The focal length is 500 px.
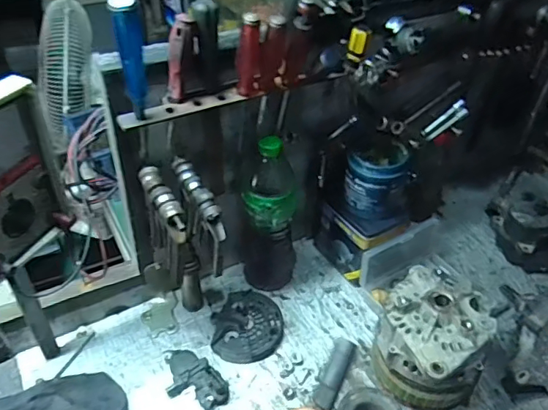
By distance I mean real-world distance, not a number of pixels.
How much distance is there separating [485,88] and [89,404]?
793mm

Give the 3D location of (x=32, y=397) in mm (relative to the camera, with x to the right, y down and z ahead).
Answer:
(-317, 252, 651)

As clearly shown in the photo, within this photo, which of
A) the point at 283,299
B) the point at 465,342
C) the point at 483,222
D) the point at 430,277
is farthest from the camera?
the point at 483,222

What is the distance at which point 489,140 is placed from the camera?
970mm

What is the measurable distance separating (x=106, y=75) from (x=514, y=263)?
735 mm

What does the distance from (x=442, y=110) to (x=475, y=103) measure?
12.5 centimetres

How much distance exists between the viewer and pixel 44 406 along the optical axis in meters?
0.643

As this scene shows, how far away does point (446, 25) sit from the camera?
0.711m

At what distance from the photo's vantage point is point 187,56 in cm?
53.8

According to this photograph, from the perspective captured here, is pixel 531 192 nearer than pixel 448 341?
No

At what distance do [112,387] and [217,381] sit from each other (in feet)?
0.459

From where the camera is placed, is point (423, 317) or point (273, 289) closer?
point (423, 317)

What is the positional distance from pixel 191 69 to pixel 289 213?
25.0 centimetres

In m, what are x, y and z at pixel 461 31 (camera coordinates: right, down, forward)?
(0.275, -0.255, 0.728)

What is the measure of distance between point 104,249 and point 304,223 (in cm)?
34.0

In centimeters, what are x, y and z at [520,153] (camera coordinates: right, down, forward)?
(52.7, -11.0, 106.2)

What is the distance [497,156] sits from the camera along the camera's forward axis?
39.71 inches

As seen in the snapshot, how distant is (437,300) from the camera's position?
634mm

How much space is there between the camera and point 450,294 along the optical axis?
2.094ft

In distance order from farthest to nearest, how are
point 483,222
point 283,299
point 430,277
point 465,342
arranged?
point 483,222, point 283,299, point 430,277, point 465,342

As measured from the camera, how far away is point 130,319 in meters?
0.758

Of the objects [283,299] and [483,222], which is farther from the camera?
[483,222]

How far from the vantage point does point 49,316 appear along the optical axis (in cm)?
70.1
